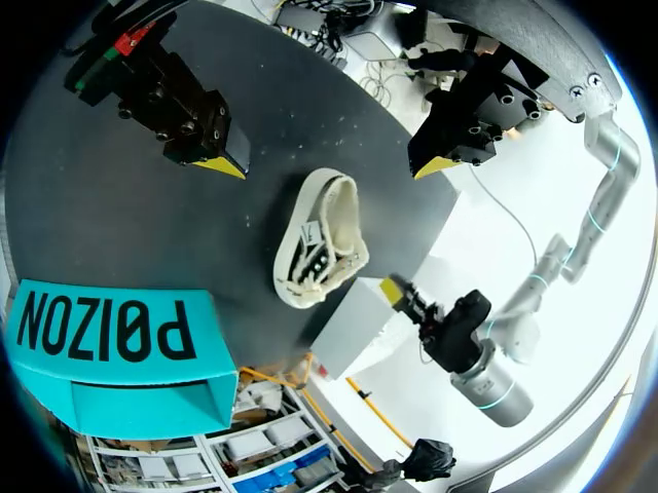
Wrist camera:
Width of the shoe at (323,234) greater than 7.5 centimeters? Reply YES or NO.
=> YES
